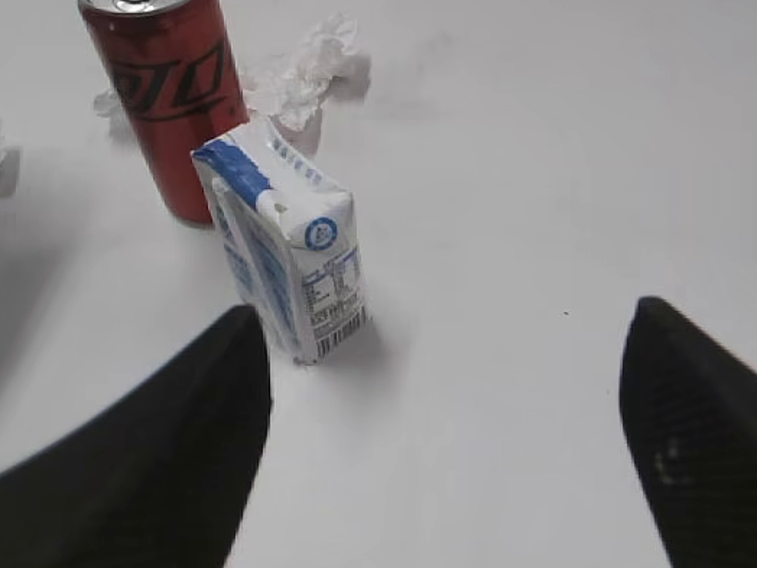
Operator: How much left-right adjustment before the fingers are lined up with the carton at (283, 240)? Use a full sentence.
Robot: To line the gripper up with the carton at (283, 240), it needs to move 60 millimeters to the left.
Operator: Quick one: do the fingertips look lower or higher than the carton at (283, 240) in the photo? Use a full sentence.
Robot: The fingertips are lower in the photo.
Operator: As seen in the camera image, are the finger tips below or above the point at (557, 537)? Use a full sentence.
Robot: The finger tips appear above the point at (557, 537) in the camera image.
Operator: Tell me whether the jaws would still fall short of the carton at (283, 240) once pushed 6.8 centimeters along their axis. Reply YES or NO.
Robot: YES
